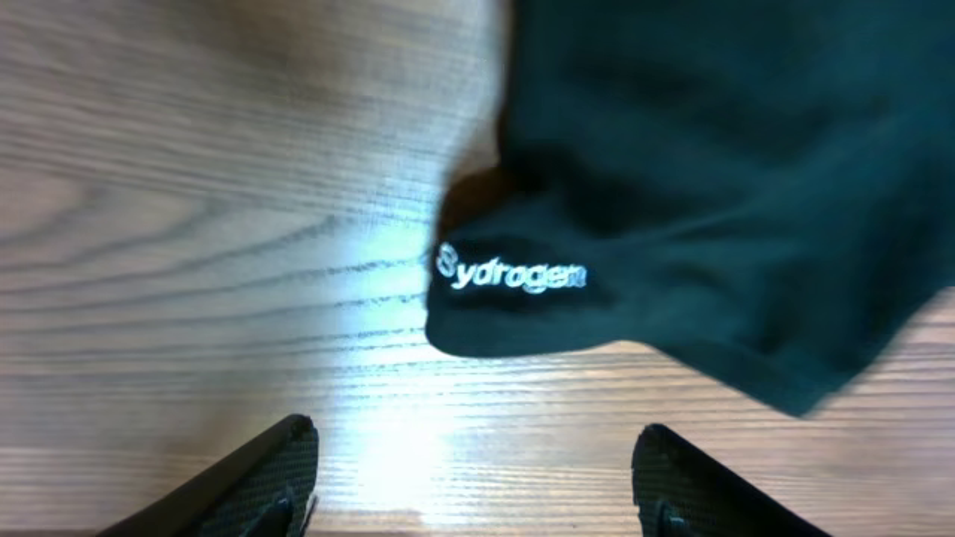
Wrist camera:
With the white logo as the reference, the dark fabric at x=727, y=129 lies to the right in the picture.
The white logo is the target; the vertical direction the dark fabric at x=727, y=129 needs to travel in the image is down.
